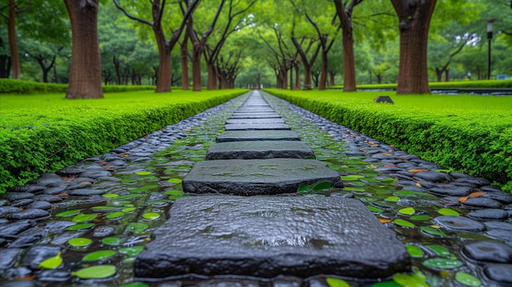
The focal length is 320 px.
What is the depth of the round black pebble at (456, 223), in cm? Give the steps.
Endpoints: (435, 222), (483, 225)
Physical size ~ 28.9 cm
Size in pixels = sqrt((483 - 435)**2 + (225 - 222)**2) = 48 px
Distance from the camera = focal length * physical size / size in pixels = 320 * 28.9 / 48 = 192.7 cm
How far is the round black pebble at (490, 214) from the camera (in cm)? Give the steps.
Endpoints: (467, 214), (508, 214)
Physical size ~ 26.1 cm
Size in pixels = 508 - 467 = 41 px
Distance from the camera = focal length * physical size / size in pixels = 320 * 26.1 / 41 = 203.7 cm
